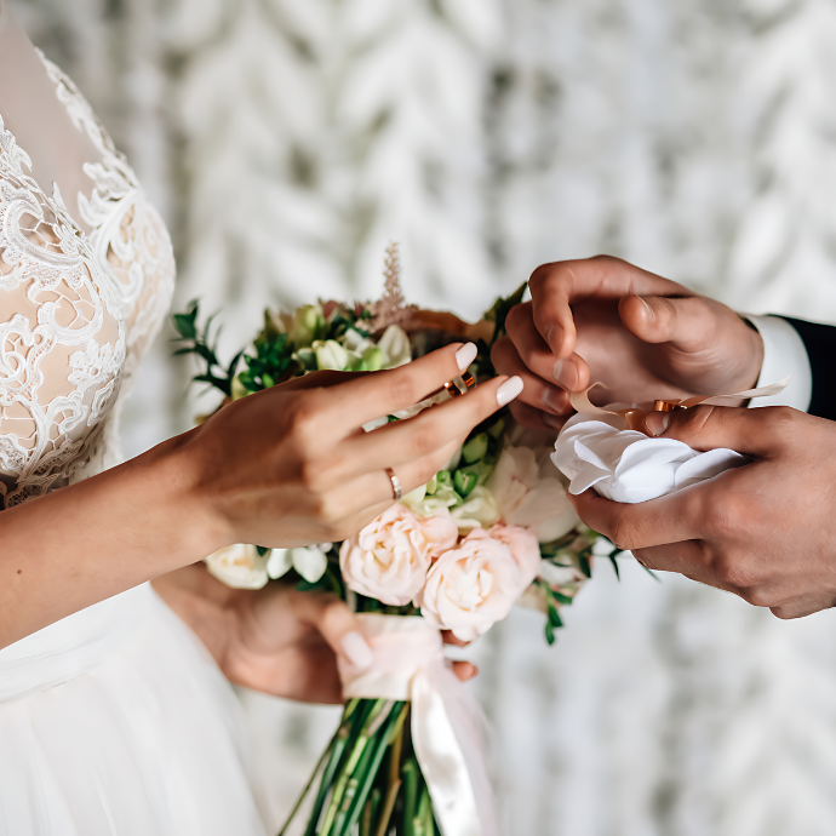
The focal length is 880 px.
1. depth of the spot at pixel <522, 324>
~43.4 cm.
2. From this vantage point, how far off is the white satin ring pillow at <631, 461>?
~36.9 cm.
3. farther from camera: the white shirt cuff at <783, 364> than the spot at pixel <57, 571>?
Yes.
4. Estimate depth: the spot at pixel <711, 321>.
~44.1 cm.
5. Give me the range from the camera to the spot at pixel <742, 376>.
~47.8 cm.
